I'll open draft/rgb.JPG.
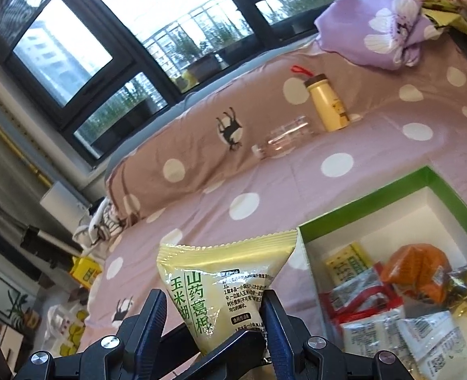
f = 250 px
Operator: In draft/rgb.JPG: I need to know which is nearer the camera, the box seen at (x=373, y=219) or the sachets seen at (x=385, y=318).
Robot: the sachets
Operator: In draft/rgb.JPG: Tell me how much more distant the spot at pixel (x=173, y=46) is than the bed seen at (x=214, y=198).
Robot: 540 mm
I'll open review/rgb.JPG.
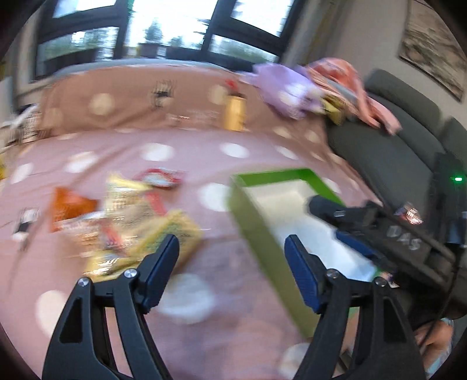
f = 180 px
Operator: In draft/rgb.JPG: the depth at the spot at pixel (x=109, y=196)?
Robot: 756 mm
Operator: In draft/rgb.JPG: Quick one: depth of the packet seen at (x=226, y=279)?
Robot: 105 mm
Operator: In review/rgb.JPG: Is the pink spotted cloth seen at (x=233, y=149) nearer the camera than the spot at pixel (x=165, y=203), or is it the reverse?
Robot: the spot at pixel (x=165, y=203)
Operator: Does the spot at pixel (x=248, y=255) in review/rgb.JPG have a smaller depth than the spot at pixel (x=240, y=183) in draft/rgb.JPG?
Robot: yes
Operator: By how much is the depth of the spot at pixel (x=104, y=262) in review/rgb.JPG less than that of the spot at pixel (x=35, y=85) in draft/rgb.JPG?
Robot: 848 mm
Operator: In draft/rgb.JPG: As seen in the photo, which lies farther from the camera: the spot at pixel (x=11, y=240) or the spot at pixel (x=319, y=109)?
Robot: the spot at pixel (x=11, y=240)
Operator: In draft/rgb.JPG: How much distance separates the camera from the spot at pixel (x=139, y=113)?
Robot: 1289 mm
